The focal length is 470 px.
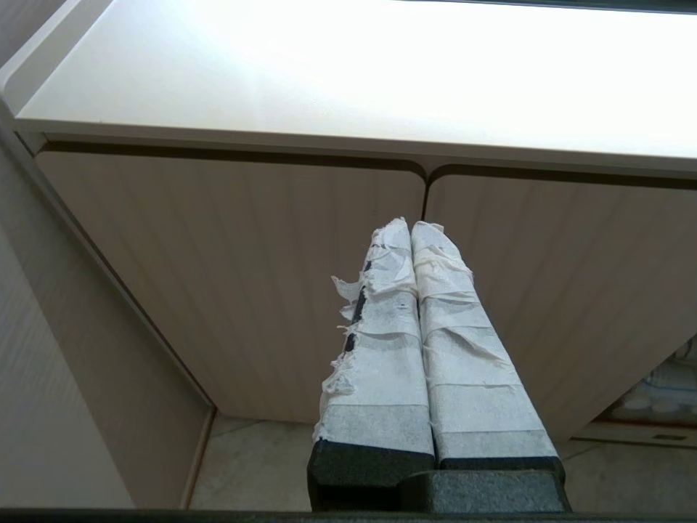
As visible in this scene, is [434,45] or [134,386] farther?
[134,386]

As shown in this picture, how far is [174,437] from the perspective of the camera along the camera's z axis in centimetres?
103.8

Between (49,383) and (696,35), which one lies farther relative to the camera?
(49,383)

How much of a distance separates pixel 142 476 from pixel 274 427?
0.37 metres

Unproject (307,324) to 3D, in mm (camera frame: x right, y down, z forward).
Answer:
(-65, 100, 758)

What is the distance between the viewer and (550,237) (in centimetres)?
52.6

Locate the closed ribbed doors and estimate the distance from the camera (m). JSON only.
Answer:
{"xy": [231, 277], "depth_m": 0.665}

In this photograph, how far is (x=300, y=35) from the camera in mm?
549

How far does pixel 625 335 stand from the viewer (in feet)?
2.22

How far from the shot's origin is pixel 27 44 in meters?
0.50

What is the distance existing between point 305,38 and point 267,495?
3.322 ft

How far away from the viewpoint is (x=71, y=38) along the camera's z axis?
21.14 inches

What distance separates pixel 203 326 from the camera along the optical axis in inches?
31.75

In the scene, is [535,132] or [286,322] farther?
[286,322]

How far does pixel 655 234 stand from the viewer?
1.641 ft

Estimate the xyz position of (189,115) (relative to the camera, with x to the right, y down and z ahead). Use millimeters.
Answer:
(-154, -142, 467)

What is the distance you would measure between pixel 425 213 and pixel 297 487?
0.88 metres

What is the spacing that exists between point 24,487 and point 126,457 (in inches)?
9.52
